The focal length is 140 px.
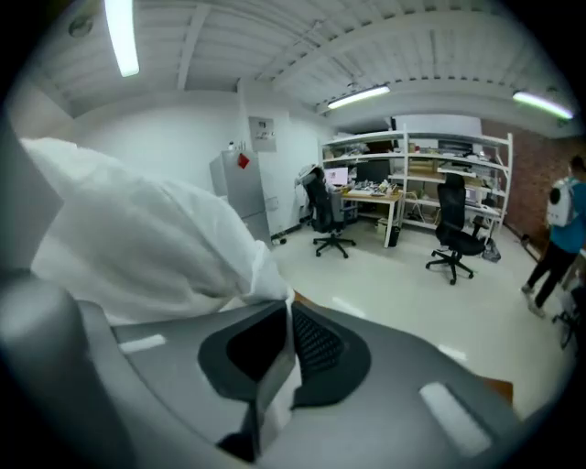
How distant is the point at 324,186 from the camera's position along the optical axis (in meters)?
1.27

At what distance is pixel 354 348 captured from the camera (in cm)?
5.5
